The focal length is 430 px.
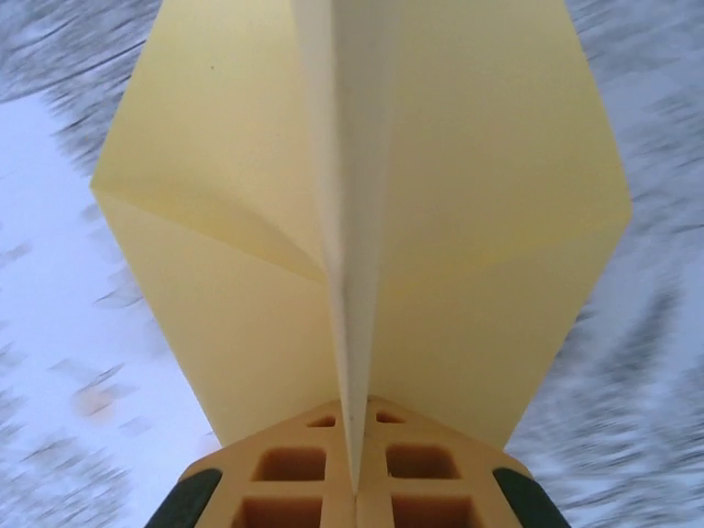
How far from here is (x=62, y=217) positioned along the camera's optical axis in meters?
0.116

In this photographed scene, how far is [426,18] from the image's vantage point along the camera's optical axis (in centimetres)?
7.5

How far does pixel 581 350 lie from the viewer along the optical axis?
0.356 feet

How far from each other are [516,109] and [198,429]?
0.366 feet

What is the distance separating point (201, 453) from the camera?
121 mm

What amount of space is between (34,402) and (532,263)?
5.41 inches

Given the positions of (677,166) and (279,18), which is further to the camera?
(677,166)

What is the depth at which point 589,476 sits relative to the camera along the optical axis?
112 mm

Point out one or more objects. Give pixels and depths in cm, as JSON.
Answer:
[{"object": "paper plane", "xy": [462, 209], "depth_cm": 7.6}]

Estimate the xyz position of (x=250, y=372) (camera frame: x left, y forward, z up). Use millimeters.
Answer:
(20, 85, -21)

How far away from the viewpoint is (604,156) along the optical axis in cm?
7.7

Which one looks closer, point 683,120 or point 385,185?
point 385,185

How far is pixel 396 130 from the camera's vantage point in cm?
7.5

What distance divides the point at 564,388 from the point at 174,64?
0.378 ft

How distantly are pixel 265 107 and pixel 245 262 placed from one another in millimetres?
28

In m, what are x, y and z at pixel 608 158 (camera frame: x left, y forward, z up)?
(-0.046, 0.077, 0.019)

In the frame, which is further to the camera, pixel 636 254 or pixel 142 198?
pixel 636 254

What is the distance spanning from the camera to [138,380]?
119 millimetres
